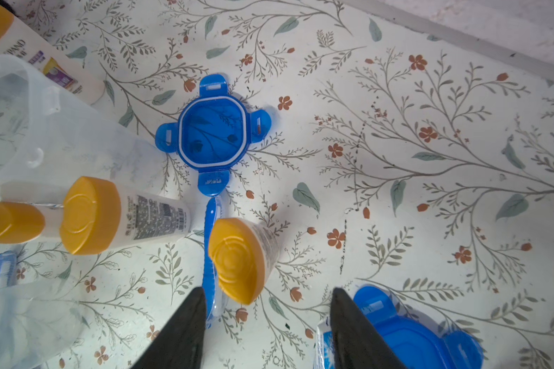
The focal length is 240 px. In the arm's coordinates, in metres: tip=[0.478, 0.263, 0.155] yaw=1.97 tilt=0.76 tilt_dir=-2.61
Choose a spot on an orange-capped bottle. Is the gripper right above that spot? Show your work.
Orange-capped bottle: pixel (240, 257)
Spot straight below the gripper: (287, 269)
Error right in the image ≈ -0.016 m
Error up in the image ≈ 0.016 m
Image right, in the arm's axes = (cos(yaw), sin(yaw)) = (cos(1.97), sin(1.97)) = (-0.389, 0.921)
Image up, in the arm's axes = (-sin(yaw), cos(yaw)) = (-0.921, -0.389)
Move = error right * image right + error up * image up = -0.016 * (-0.389, 0.921) + 0.016 * (-0.921, -0.389) = (-0.009, -0.021) m
Target = tip + move = (0.478, 0.263) + (-0.009, -0.021) = (0.469, 0.242) m
Length of the move = sqrt((-0.009)^2 + (-0.021)^2) = 0.023 m
Lined up (within 0.02 m)? 0.023 >= 0.02, so no
